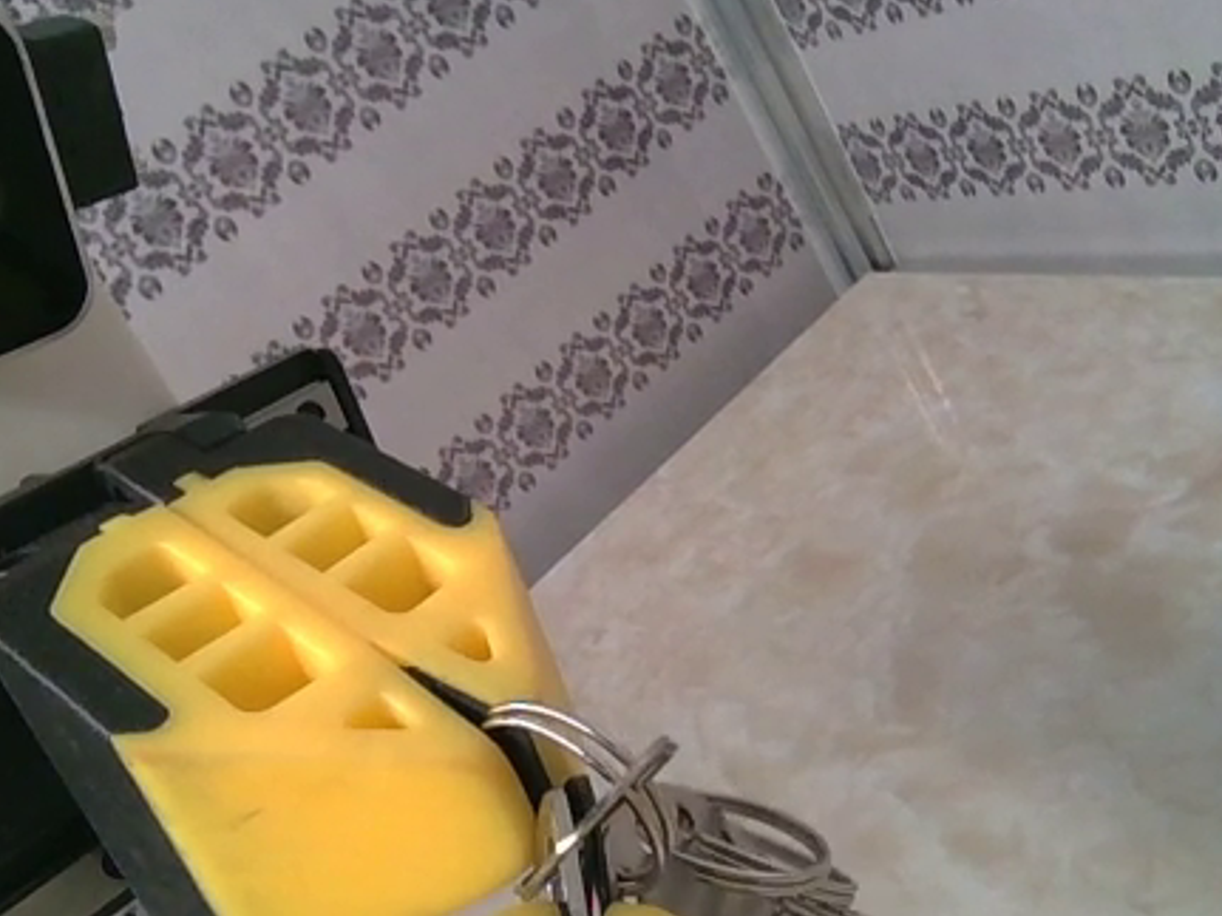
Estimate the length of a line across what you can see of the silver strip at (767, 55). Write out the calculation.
Actual size ≈ 5.1 cm
Edges: (728, 75), (792, 44)
Apparent size = √((792 − 728)² + (75 − 44)²) = 71 px
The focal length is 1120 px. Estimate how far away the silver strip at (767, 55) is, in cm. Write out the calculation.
Depth = focal length × actual size / apparent size = 1120 × 5.1 / 71 = 80.5 cm
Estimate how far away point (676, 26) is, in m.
0.81
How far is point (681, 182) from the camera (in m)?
0.84
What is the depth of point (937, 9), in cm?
69.8
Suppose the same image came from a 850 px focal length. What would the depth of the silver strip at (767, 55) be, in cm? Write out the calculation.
Depth = focal length × actual size / apparent size = 850 × 5.1 / 71 = 61.1 cm
